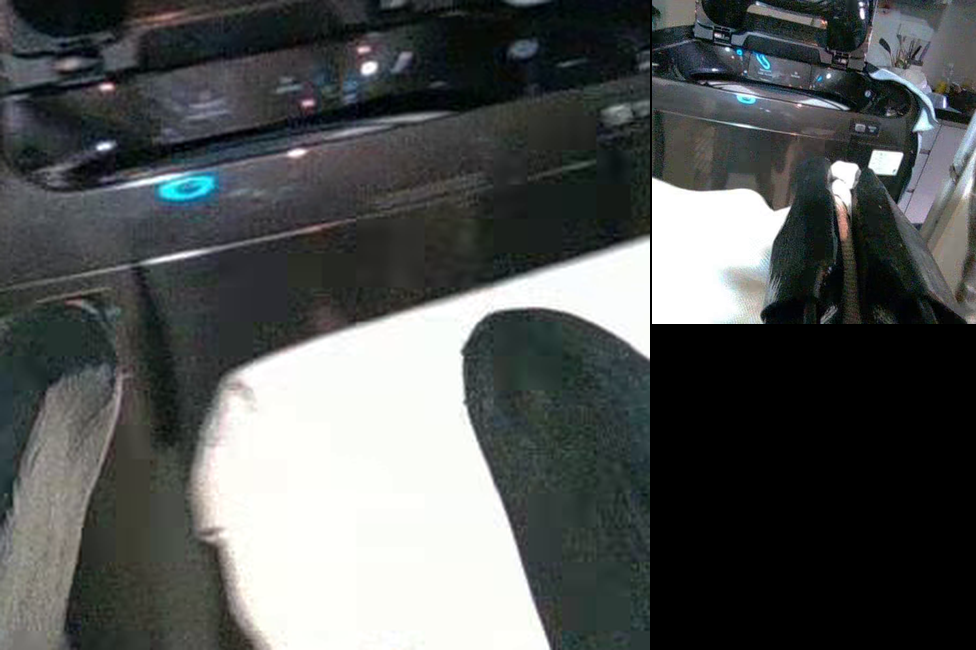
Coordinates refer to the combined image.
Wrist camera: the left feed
The distance from the camera to the point at [177, 401] comes out to 53.0 centimeters.
Going straight from the point at [177, 401] to the point at [533, 507] covers 45.1 centimeters.
The distance between the lens and the point at [559, 7] is 77.7 centimeters.
The range from the camera to the point at [427, 133] is 52.4 centimeters.
